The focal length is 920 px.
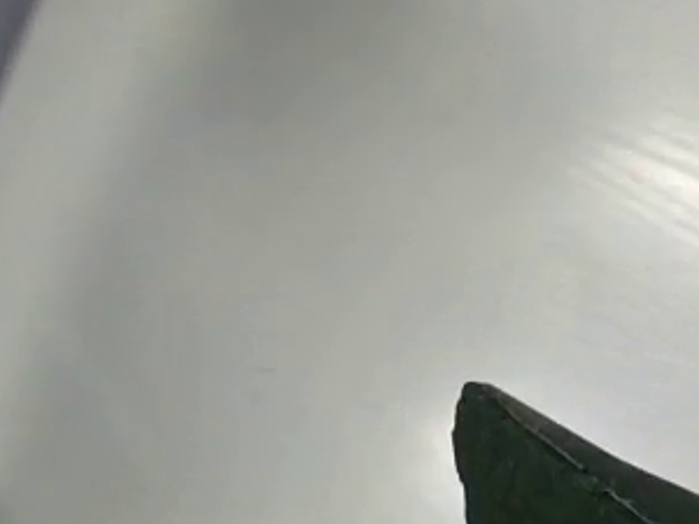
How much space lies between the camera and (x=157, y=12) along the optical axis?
2.005ft

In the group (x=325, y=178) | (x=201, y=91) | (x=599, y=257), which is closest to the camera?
(x=599, y=257)

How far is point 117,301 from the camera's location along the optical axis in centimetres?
57.3

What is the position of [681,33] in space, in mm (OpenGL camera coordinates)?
(123, 85, -364)

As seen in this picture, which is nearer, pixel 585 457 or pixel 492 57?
pixel 585 457

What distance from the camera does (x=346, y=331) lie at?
0.442m

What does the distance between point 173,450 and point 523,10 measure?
0.292 m

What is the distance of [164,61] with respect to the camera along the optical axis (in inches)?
23.32

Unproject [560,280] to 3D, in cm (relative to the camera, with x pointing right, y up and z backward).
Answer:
(8.1, -0.8, -37.5)

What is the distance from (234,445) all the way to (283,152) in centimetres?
15.9

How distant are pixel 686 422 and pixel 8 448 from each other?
47.3 cm

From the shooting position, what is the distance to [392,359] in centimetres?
42.0

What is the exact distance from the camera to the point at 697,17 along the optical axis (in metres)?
0.362

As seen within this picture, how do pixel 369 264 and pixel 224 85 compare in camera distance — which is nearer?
pixel 369 264

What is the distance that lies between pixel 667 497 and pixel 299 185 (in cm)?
39.4

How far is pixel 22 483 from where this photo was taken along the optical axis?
60.8cm

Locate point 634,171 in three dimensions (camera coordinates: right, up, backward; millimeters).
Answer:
(106, 34, -365)

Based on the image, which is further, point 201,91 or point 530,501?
point 201,91

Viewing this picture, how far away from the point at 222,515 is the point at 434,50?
25.6cm

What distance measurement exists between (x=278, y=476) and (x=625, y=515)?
14.65 inches

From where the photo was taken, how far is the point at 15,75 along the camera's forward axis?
2.421ft

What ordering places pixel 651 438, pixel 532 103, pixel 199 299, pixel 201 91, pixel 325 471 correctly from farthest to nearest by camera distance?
1. pixel 201 91
2. pixel 199 299
3. pixel 325 471
4. pixel 532 103
5. pixel 651 438

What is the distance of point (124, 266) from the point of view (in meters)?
0.575
